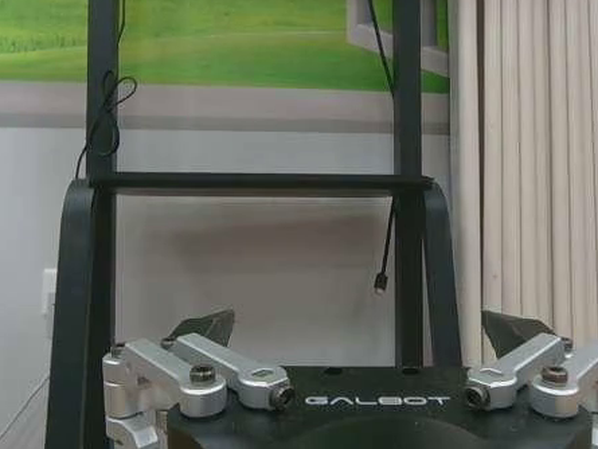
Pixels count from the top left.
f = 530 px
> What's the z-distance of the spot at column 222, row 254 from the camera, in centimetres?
100.7 cm
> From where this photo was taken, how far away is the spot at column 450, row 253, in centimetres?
78.7 cm
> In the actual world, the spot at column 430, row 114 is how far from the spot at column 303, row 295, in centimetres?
43.9 cm
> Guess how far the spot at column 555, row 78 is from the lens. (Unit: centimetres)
91.1 cm
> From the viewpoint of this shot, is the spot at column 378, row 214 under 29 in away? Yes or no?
No
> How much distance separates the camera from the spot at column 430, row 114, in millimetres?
1037 mm
